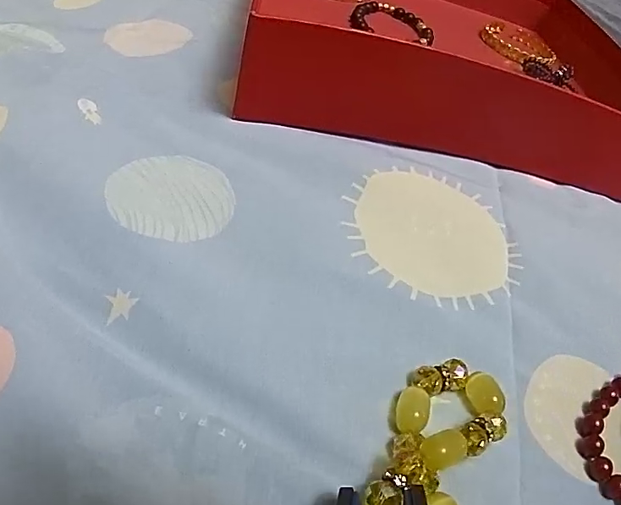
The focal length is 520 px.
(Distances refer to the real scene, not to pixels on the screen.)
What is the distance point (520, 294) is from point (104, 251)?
143 mm

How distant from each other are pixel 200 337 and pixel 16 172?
10.1 cm

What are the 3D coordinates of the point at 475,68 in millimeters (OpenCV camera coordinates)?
(62, -76, 192)

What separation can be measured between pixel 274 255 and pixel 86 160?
0.271 ft

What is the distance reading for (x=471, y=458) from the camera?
0.131 metres

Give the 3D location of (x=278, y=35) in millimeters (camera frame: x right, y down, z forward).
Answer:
(-14, -81, 183)

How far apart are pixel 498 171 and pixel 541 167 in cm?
2.3

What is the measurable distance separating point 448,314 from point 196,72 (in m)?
0.161

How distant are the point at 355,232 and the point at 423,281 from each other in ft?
0.095

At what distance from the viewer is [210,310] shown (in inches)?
5.80

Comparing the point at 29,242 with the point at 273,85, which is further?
the point at 273,85

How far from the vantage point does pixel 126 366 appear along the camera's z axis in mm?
130

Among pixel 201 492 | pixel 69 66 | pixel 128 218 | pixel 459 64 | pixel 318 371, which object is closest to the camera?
pixel 201 492

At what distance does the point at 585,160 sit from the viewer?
0.738ft

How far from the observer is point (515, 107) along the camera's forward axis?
0.205m

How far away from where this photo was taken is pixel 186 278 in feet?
0.503

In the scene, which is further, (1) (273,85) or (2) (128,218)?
(1) (273,85)

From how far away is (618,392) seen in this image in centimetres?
15.5

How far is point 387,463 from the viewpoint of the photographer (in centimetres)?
12.6

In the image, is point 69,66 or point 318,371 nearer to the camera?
point 318,371

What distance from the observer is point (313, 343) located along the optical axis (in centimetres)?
14.7

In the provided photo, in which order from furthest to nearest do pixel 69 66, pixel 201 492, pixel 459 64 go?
pixel 69 66 > pixel 459 64 > pixel 201 492

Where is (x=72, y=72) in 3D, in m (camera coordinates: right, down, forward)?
(-0.113, -0.090, 0.220)
